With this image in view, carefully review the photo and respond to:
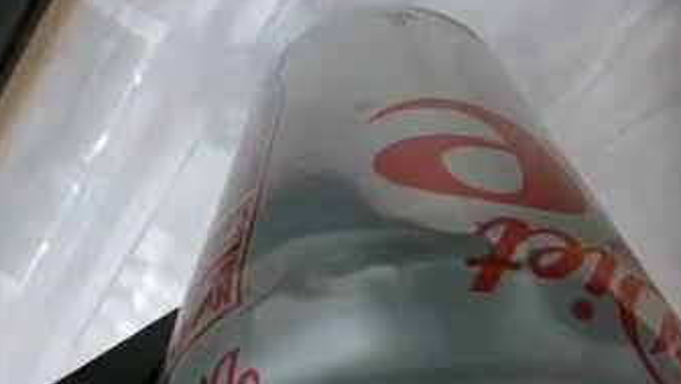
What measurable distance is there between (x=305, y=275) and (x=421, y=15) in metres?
0.115

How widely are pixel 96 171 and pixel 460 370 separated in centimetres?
16.0

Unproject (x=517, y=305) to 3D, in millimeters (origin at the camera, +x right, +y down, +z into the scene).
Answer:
(17, 11, 63)

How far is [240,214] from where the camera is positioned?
0.087 meters

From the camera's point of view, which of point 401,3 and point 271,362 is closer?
point 271,362

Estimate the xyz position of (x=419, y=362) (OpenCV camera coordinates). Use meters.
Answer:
(0.007, 0.016, 0.060)

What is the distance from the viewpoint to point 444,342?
0.199 ft

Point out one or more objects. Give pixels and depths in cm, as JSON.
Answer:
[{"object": "Diet Coke can", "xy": [434, 315], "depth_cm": 6.2}]

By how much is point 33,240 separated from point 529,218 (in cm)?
17.3

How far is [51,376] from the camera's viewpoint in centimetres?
21.4

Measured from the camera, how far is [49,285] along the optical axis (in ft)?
0.671

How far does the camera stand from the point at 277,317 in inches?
2.58

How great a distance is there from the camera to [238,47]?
0.601ft

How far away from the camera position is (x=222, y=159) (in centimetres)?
19.2

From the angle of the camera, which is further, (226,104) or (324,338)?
(226,104)

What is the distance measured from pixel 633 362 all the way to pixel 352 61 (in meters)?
0.078

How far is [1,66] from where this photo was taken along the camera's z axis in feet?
0.588

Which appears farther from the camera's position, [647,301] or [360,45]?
[360,45]
